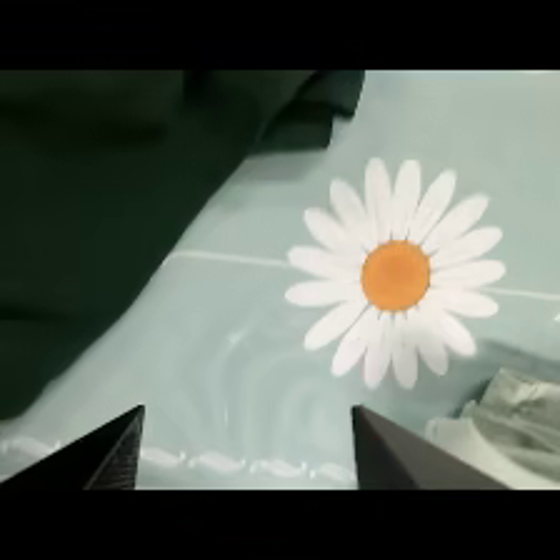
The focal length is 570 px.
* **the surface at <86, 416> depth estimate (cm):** 32
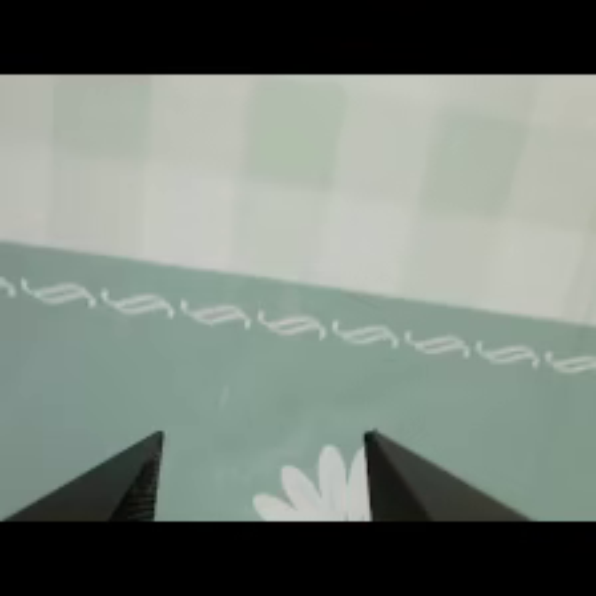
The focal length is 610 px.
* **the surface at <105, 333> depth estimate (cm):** 28
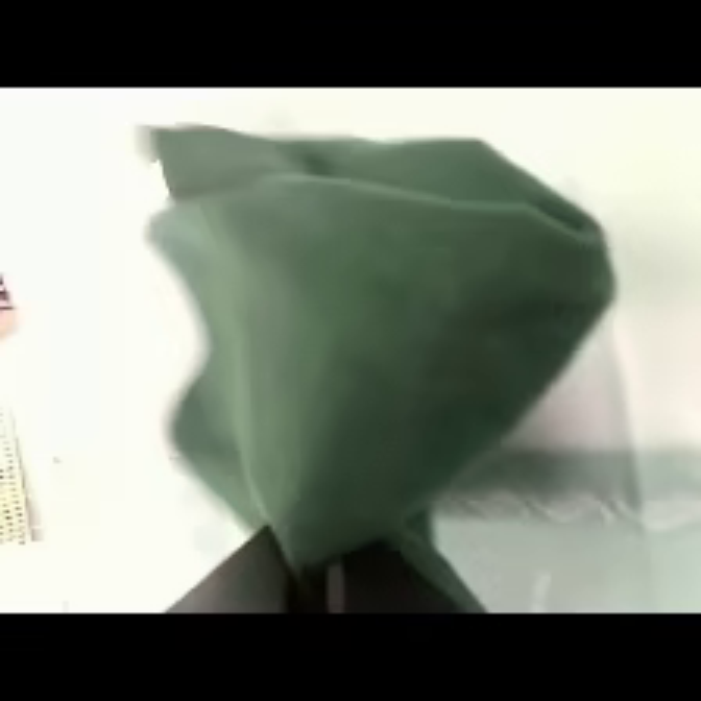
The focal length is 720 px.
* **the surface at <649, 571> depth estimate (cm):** 22
